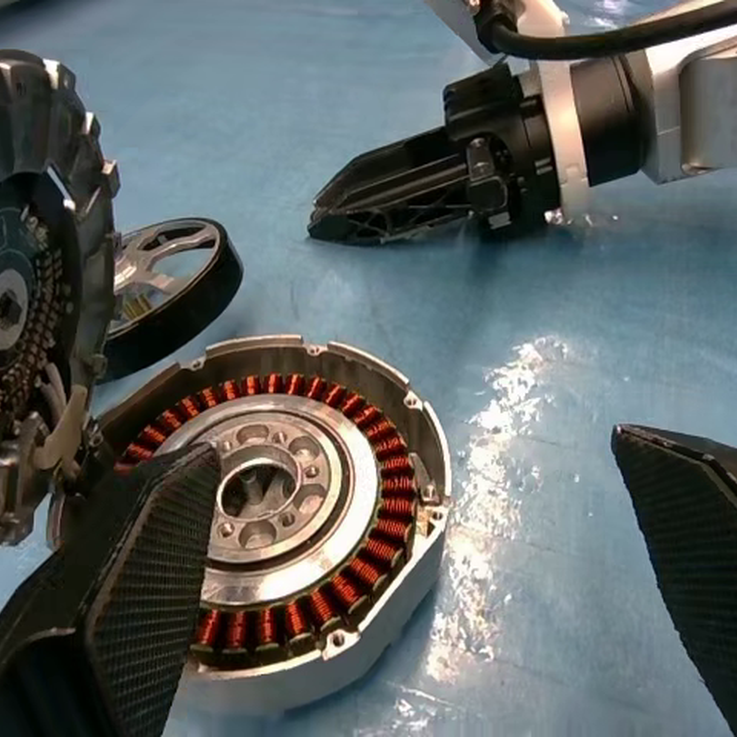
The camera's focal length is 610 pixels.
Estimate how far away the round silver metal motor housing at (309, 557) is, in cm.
15.2
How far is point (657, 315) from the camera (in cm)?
22.1
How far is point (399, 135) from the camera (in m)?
0.302
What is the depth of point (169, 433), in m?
0.150
